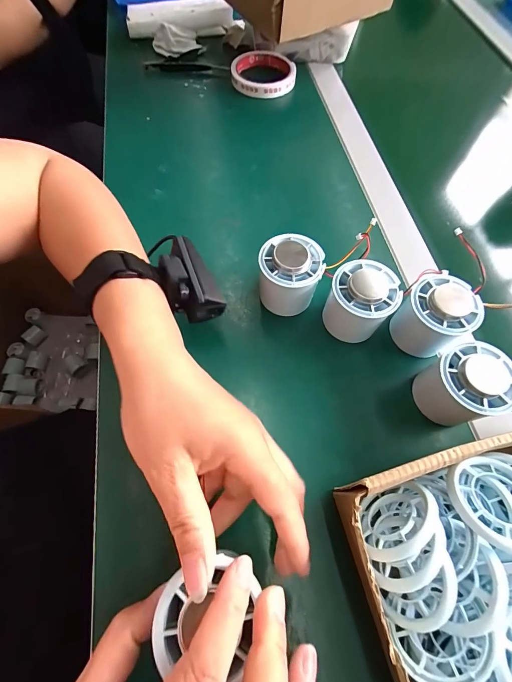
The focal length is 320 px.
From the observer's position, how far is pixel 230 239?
0.34 metres

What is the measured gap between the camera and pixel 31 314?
3.449 feet

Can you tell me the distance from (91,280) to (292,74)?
0.44m

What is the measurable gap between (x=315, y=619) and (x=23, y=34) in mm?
825

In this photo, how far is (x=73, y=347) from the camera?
1029 millimetres

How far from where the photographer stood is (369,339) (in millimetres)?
299

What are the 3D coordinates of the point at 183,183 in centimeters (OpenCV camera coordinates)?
(-8.4, -18.2, 37.4)

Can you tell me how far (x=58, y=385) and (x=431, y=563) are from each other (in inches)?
41.66

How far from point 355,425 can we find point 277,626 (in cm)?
14.4

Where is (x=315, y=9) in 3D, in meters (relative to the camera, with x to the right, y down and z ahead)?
(0.069, -0.383, 0.374)

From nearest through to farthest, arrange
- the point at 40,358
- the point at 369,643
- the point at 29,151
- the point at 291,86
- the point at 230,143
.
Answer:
the point at 369,643 → the point at 29,151 → the point at 230,143 → the point at 291,86 → the point at 40,358

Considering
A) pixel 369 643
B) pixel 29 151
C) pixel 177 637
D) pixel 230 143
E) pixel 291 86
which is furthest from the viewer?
pixel 291 86

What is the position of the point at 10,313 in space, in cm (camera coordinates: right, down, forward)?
(-76.1, -8.6, 100.4)

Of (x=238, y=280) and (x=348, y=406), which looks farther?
(x=238, y=280)

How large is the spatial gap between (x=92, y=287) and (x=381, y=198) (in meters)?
0.69

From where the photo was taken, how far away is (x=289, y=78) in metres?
0.45

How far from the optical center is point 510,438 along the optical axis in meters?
0.19

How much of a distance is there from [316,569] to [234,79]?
22.87 inches

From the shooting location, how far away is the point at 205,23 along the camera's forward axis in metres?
0.50

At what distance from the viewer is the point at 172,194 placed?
370mm

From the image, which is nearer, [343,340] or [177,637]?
[177,637]

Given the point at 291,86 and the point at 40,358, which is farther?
the point at 40,358

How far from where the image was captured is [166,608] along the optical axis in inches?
6.61
